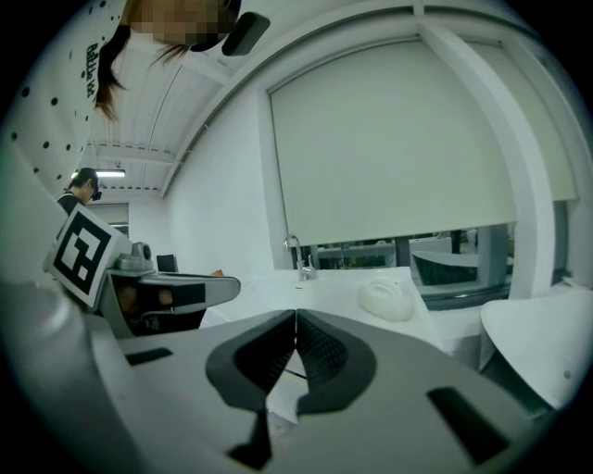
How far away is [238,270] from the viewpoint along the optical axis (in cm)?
116.7

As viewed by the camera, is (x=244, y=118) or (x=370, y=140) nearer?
(x=370, y=140)

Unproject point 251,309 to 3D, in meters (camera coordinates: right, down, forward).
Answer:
(-0.180, 0.277, 0.508)

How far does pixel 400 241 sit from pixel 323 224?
0.482 meters

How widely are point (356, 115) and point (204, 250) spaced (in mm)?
1990

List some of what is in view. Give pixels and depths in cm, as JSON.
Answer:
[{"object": "chrome faucet", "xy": [302, 271], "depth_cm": 73.4}]

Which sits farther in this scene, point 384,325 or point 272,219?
point 272,219

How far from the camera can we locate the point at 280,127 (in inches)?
39.64

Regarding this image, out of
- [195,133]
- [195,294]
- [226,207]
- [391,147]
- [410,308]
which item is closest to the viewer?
[195,294]

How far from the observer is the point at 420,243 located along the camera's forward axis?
53.49 inches

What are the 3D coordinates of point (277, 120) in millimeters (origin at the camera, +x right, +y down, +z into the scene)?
(-172, -1057, 1013)

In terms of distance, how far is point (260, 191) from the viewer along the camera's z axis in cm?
93.9

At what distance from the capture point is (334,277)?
69.0 cm

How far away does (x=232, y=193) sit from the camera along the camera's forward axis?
112.7 cm

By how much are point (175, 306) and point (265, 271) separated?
88.2 cm

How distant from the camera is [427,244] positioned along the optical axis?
132.4 cm

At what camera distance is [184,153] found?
1.790m

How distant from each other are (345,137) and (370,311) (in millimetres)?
963
